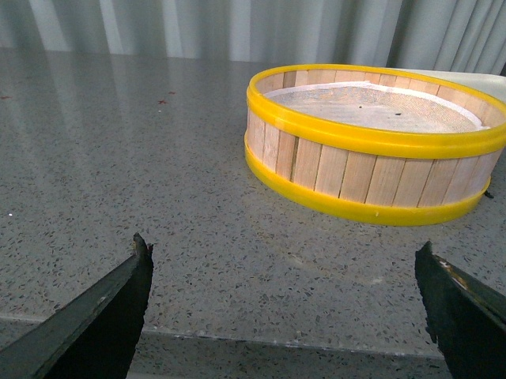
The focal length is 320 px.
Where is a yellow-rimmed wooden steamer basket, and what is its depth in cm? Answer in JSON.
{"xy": [357, 173], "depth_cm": 20.5}
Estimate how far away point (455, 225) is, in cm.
22.5
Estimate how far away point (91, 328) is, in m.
0.067
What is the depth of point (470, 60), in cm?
69.6
